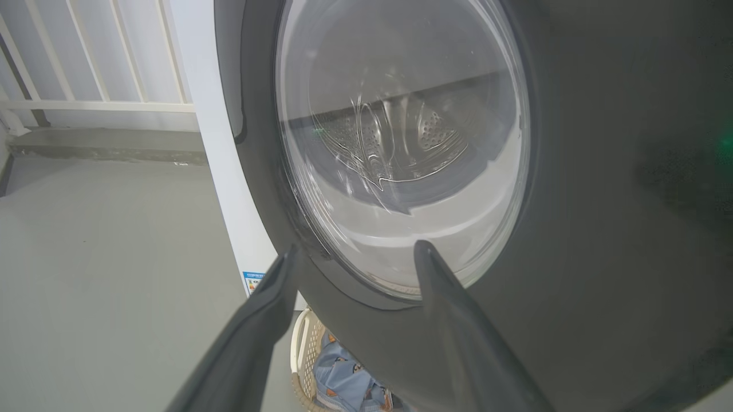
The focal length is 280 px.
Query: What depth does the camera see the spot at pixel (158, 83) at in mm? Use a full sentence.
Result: The spot at pixel (158, 83) is at a depth of 1033 mm.
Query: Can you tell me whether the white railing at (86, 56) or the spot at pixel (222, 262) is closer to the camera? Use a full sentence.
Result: Checking the white railing at (86, 56) against the spot at pixel (222, 262), the one with less depth is the spot at pixel (222, 262).
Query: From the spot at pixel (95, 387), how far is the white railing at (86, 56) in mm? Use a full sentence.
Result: From the spot at pixel (95, 387) to the white railing at (86, 56) it is 1109 mm.
